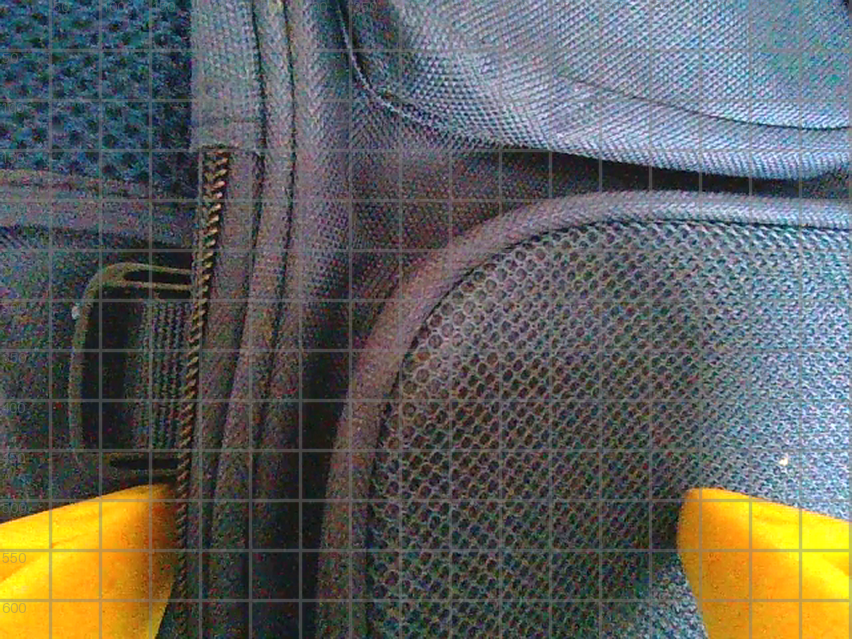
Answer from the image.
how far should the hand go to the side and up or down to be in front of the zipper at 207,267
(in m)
left 0.037 m, up 0.043 m
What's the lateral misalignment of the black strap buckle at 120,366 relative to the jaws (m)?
left 0.057 m
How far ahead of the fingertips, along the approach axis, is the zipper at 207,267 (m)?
about 0.011 m
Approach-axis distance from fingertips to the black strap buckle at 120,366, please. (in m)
about 0.013 m
